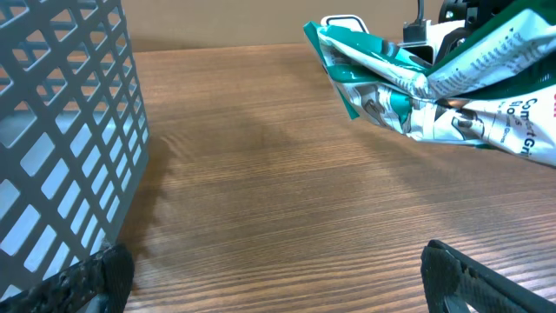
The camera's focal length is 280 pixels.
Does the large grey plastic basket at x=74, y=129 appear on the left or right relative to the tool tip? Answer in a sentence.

Relative to the end effector, the large grey plastic basket at x=74, y=129 falls on the left.

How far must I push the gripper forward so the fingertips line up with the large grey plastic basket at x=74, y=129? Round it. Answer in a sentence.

Ignoring sideways offset, the large grey plastic basket at x=74, y=129 is ahead of the fingertips along the tool axis by 11 cm.

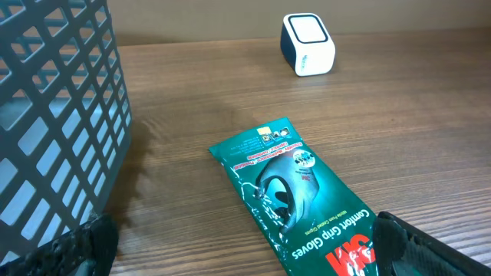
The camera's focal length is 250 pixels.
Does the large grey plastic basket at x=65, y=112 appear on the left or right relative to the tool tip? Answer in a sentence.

Relative to the end effector, the large grey plastic basket at x=65, y=112 falls on the left.

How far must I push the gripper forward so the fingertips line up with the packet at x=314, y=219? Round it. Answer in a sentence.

Ignoring sideways offset, the packet at x=314, y=219 is ahead of the fingertips along the tool axis by 15 cm.

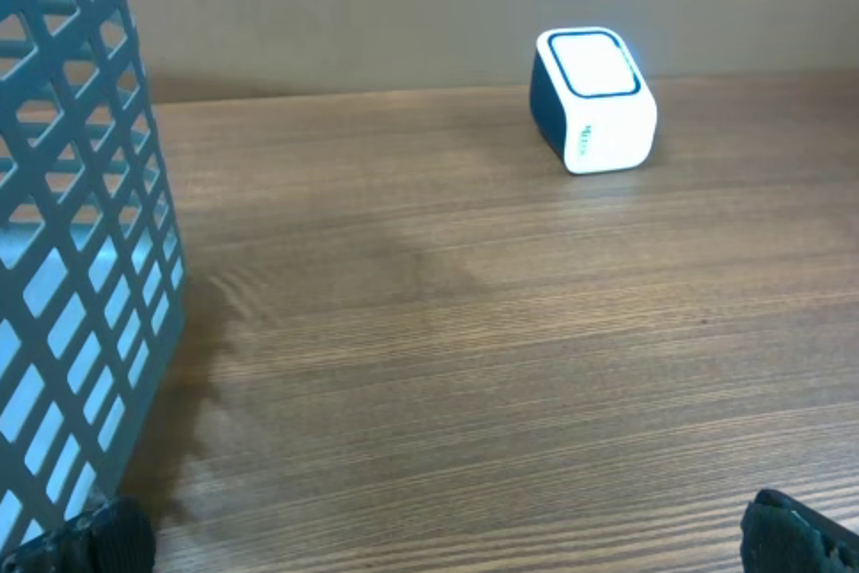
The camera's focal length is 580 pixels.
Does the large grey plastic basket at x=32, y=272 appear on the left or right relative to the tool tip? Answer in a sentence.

Relative to the end effector, the large grey plastic basket at x=32, y=272 falls on the left.

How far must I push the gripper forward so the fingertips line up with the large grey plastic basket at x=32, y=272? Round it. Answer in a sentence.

Ignoring sideways offset, the large grey plastic basket at x=32, y=272 is ahead of the fingertips along the tool axis by 11 cm.

